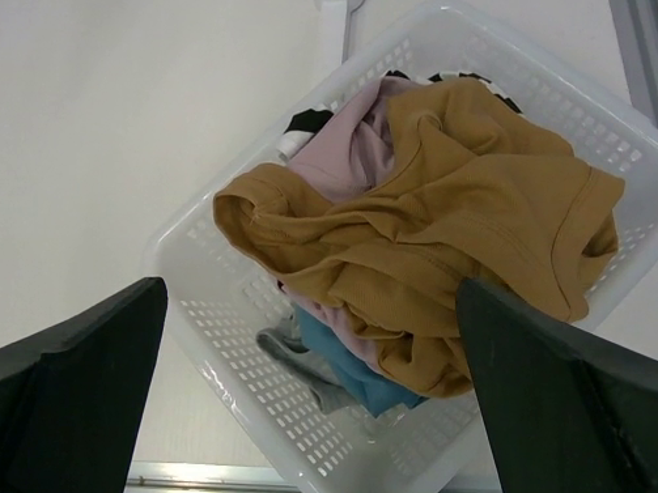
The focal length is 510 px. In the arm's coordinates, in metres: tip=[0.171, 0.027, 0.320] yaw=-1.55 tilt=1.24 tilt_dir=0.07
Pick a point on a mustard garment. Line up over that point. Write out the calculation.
Mustard garment: at (488, 198)
Going straight down, the gripper lands at: (364, 365)
Gap right in the picture ≈ 0.081 m
Gap up in the picture ≈ 0.081 m
Picture right, in the arm's axes = (cos(yaw), sin(yaw)) = (cos(-1.55), sin(-1.55)) = (0.021, -1.000)
Picture up, in the arm's axes = (-sin(yaw), cos(yaw)) = (1.000, 0.021)
Move = gap right * picture right + gap up * picture up = 0.081 * (0.021, -1.000) + 0.081 * (1.000, 0.021) = (0.083, -0.079) m
Goal = tip + move = (0.171, 0.027) + (0.083, -0.079) = (0.254, -0.052) m
Length of the move = sqrt(0.083^2 + (-0.079)^2) = 0.115 m
Lined up already (within 0.02 m)? 0.115 >= 0.02, so no
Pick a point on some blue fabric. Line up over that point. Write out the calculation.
Blue fabric: at (378, 394)
Going straight down, the gripper lands at: (364, 365)
Gap right in the picture ≈ 0.009 m
Gap up in the picture ≈ -0.018 m
Picture right, in the arm's axes = (cos(yaw), sin(yaw)) = (cos(-1.55), sin(-1.55)) = (0.021, -1.000)
Picture up, in the arm's axes = (-sin(yaw), cos(yaw)) = (1.000, 0.021)
Move = gap right * picture right + gap up * picture up = 0.009 * (0.021, -1.000) + (-0.018) * (1.000, 0.021) = (-0.018, -0.009) m
Goal = tip + move = (0.171, 0.027) + (-0.018, -0.009) = (0.153, 0.018) m
Length of the move = sqrt((-0.018)^2 + (-0.009)^2) = 0.02012 m
Lined up already (within 0.02 m)? 0.02012 >= 0.02, so no
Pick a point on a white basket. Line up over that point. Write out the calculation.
White basket: at (366, 471)
Going straight down, the gripper lands at: (364, 365)
Gap right in the picture ≈ -0.002 m
Gap up in the picture ≈ -0.069 m
Picture right, in the arm's axes = (cos(yaw), sin(yaw)) = (cos(-1.55), sin(-1.55)) = (0.021, -1.000)
Picture up, in the arm's axes = (-sin(yaw), cos(yaw)) = (1.000, 0.021)
Move = gap right * picture right + gap up * picture up = -0.002 * (0.021, -1.000) + (-0.069) * (1.000, 0.021) = (-0.069, 0.001) m
Goal = tip + move = (0.171, 0.027) + (-0.069, 0.001) = (0.102, 0.028) m
Length of the move = sqrt((-0.069)^2 + 0.001^2) = 0.069 m
Lined up already (within 0.02 m)? 0.069 >= 0.02, so no
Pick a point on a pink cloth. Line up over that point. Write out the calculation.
Pink cloth: at (349, 157)
Going straight down, the gripper lands at: (364, 365)
Gap right in the picture ≈ 0.000 m
Gap up in the picture ≈ 0.134 m
Picture right, in the arm's axes = (cos(yaw), sin(yaw)) = (cos(-1.55), sin(-1.55)) = (0.021, -1.000)
Picture up, in the arm's axes = (-sin(yaw), cos(yaw)) = (1.000, 0.021)
Move = gap right * picture right + gap up * picture up = 0.000 * (0.021, -1.000) + 0.134 * (1.000, 0.021) = (0.134, 0.003) m
Goal = tip + move = (0.171, 0.027) + (0.134, 0.003) = (0.305, 0.030) m
Length of the move = sqrt(0.134^2 + 0.003^2) = 0.134 m
Lined up already (within 0.02 m)? 0.134 >= 0.02, so no
